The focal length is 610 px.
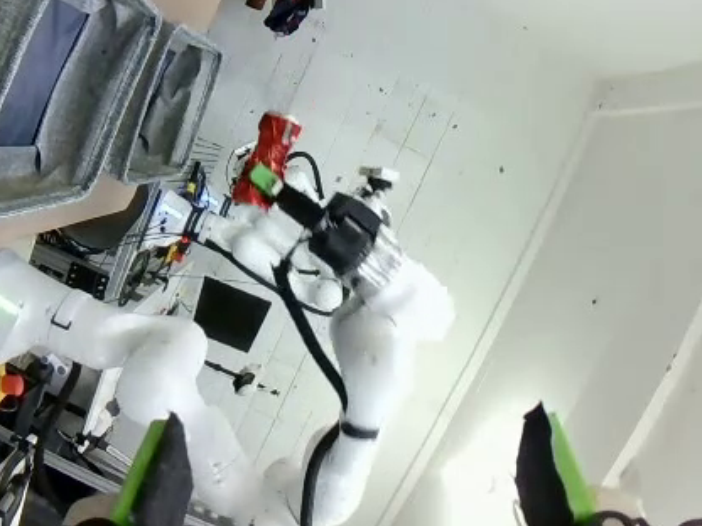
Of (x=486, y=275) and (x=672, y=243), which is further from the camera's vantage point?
(x=486, y=275)

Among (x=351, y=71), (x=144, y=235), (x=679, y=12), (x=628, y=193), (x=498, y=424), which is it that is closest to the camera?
(x=144, y=235)

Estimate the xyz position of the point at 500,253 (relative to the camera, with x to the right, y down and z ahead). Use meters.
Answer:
(0.983, -0.062, 3.947)

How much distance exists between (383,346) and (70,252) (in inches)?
60.18

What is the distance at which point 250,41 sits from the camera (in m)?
3.681

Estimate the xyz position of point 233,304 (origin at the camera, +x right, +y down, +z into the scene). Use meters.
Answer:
(-0.562, 0.199, 2.903)

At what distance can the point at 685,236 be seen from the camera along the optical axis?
2396 mm

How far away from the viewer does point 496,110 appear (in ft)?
12.556

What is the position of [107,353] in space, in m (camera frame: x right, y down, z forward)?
(-0.385, 0.143, 0.910)

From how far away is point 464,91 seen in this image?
3.802 m

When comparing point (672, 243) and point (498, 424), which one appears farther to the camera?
point (498, 424)

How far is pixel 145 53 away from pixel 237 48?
3.300 m

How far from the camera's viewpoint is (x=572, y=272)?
129.26 inches

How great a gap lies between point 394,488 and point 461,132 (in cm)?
244.0

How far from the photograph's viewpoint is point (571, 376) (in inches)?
112.22

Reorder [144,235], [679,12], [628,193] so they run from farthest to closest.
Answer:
[628,193] > [679,12] > [144,235]

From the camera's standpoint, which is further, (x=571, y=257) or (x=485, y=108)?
(x=485, y=108)

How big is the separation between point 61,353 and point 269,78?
122.20 inches

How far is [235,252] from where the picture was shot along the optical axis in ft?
7.076

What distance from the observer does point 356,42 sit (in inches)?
146.73

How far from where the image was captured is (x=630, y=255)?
2.790 meters

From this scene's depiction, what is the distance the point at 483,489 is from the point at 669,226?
5.531 feet

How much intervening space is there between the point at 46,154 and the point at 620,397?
2431 millimetres
